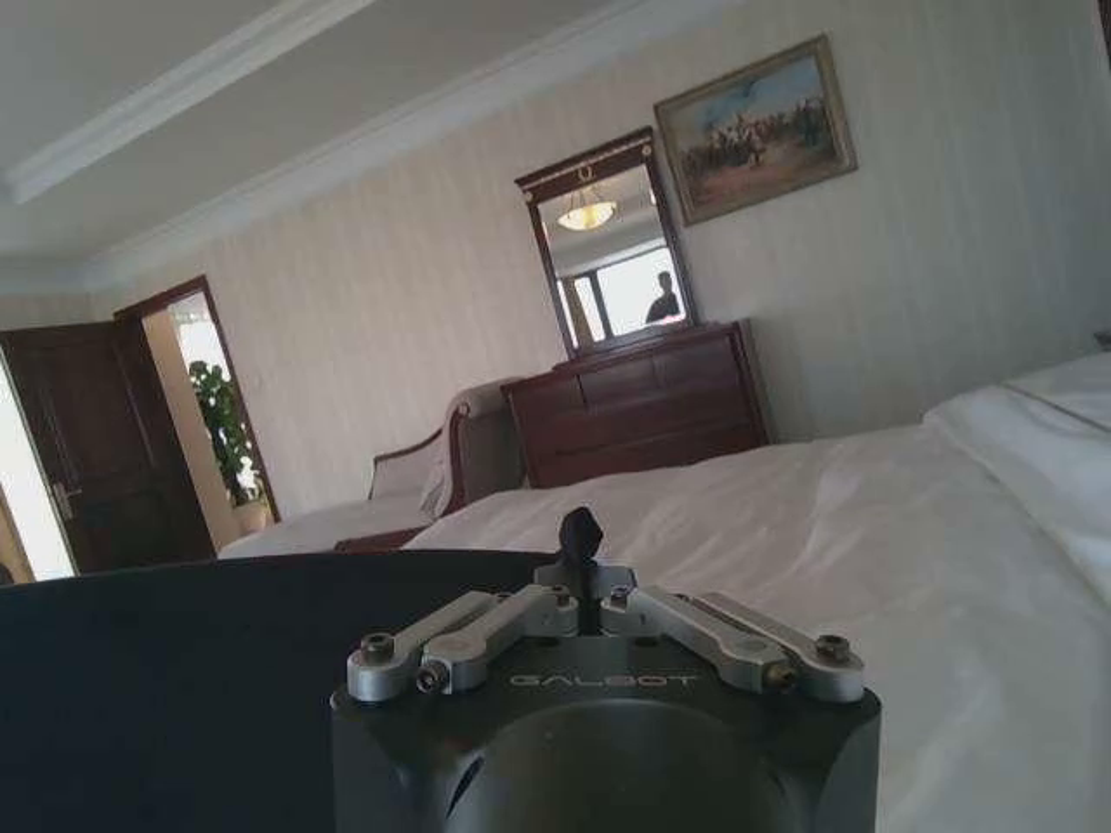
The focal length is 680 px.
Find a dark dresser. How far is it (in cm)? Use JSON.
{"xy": [669, 400], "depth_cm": 301.4}
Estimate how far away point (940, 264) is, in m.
2.955
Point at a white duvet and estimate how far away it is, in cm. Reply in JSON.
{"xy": [886, 538], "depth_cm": 75.8}
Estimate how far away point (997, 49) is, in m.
2.740
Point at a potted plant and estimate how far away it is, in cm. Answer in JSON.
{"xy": [214, 389], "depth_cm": 500.7}
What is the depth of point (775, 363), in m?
3.287
